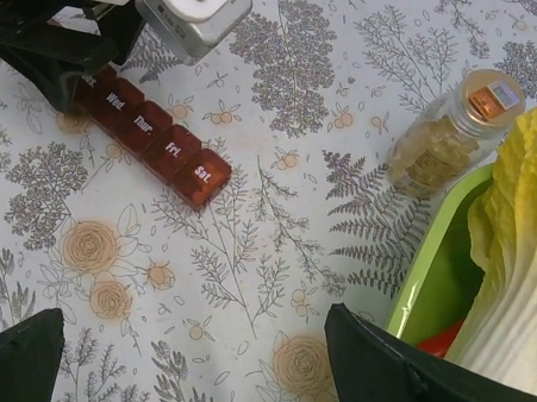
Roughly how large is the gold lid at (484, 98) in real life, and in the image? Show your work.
Physical span ~ 3.6 cm
Opposite edges: (461, 98), (524, 98)
Span in the image = 524 - 461 = 63 px
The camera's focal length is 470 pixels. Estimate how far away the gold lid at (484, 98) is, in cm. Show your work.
Depth = focal length * physical span / span in the image = 470 * 3.6 / 63 = 26.9 cm
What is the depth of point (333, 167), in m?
0.359
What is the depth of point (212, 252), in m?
0.338
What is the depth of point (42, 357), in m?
0.128
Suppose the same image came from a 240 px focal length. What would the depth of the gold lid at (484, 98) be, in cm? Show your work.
Depth = focal length * physical span / span in the image = 240 * 3.6 / 63 = 13.7 cm
